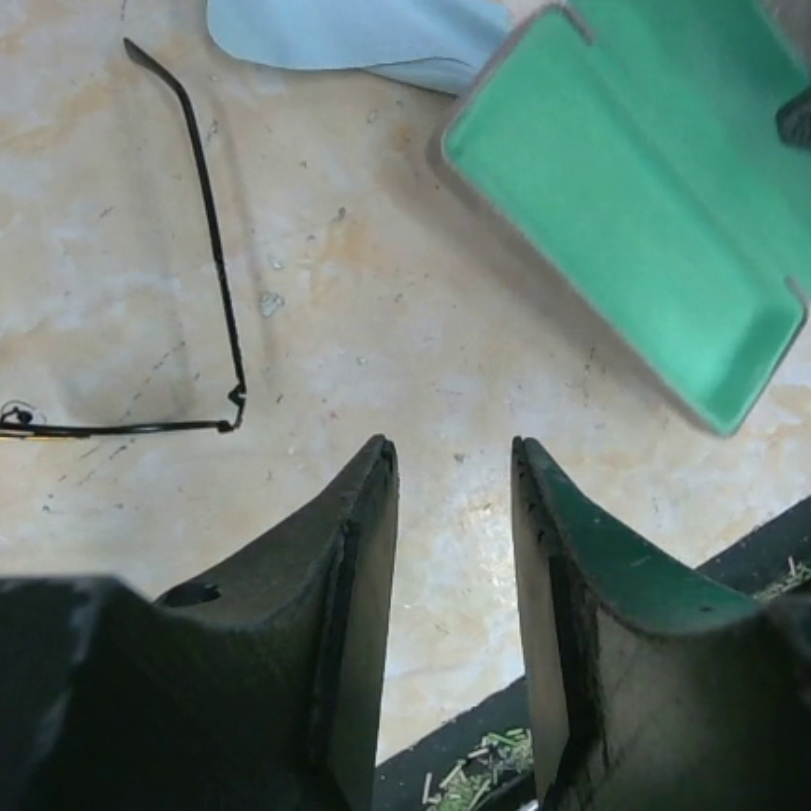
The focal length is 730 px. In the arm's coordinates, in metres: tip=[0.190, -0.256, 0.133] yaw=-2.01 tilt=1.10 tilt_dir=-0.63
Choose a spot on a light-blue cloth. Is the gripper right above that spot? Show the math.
Light-blue cloth: pixel (298, 2)
Where the gripper would land: (343, 480)
Gap right in the image: about -0.028 m
Gap up in the image: about 0.172 m
Image right, in the arm's axes = (cos(yaw), sin(yaw)) = (cos(-2.01), sin(-2.01)) = (-0.425, -0.905)
Image up, in the arm's axes = (-sin(yaw), cos(yaw)) = (0.905, -0.425)
Move = gap right * image right + gap up * image up = -0.028 * (-0.425, -0.905) + 0.172 * (0.905, -0.425) = (0.168, -0.048) m
New position = tip + move = (0.190, -0.256) + (0.168, -0.048) = (0.358, -0.304) m
Length of the move = sqrt(0.168^2 + (-0.048)^2) = 0.175 m
Lined up (within 0.02 m)? 0.175 >= 0.02, so no
